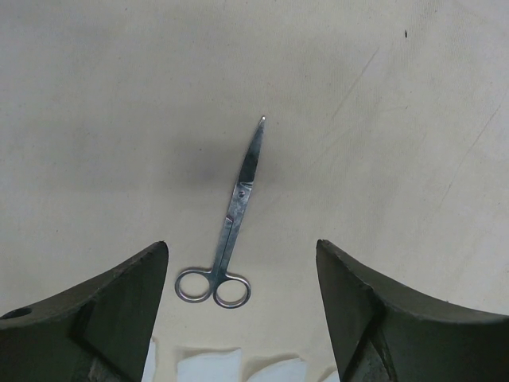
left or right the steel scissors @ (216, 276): left
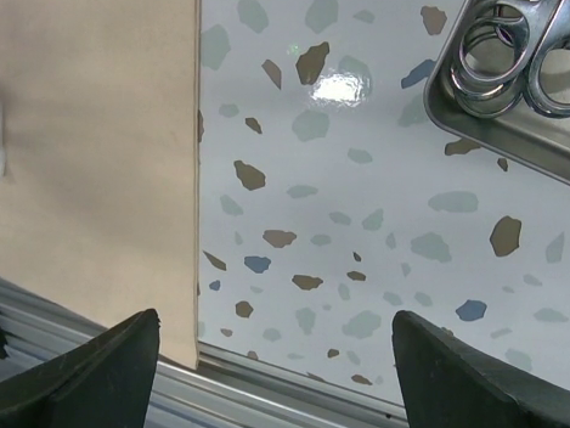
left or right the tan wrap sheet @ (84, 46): left
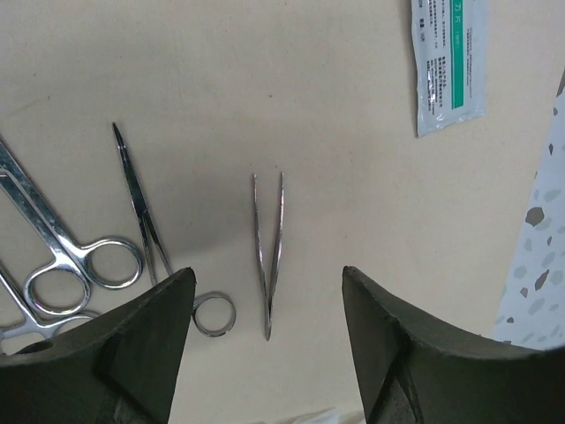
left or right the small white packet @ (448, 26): right
